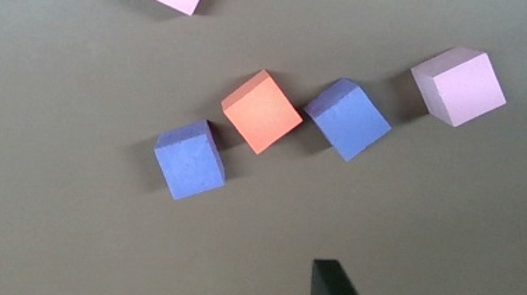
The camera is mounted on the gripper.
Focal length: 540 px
Going by the photo, to move the purple foam cube at (x=342, y=112) to where the orange block at (x=258, y=109) is, would you go right or left?
(A) right (B) left
B
Locate the purple block at (x=190, y=162) first; is the purple foam cube at (x=342, y=112) on its left or right side in the image?
(A) left (B) right
B
To drag the purple foam cube at (x=342, y=112) across to the purple block at (x=190, y=162), does it go up or down in the image?
(A) down (B) up
A
